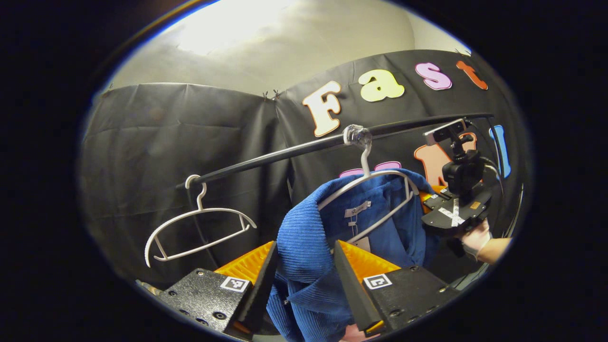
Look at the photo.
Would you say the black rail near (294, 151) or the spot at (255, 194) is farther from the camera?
My answer is the spot at (255, 194).
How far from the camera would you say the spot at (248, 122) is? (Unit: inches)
Around 29.8 in.
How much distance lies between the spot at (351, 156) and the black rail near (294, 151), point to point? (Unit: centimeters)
Estimated: 51.7 cm.
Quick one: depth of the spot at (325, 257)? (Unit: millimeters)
That's 117 mm.
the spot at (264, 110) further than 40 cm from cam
yes
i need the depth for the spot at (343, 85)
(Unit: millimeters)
About 650 mm.
